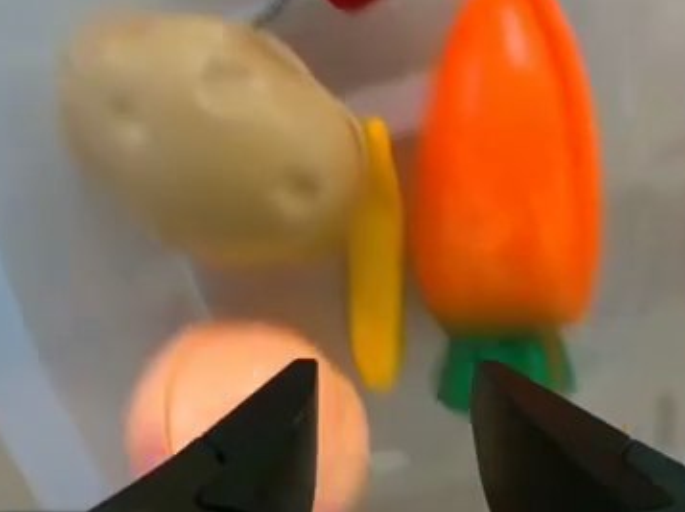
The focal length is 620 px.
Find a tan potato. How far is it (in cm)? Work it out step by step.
Location: (206, 125)
Edges: (99, 21), (328, 244)
Span in pixels = √((328 − 99)² + (244 − 21)²) = 320 px
Physical span ≈ 5.6 cm
Depth = focal length × physical span / span in pixels = 620 × 5.6 / 320 = 10.8 cm
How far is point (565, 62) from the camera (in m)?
0.121
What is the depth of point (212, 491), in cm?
6.1
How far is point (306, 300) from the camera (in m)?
0.163
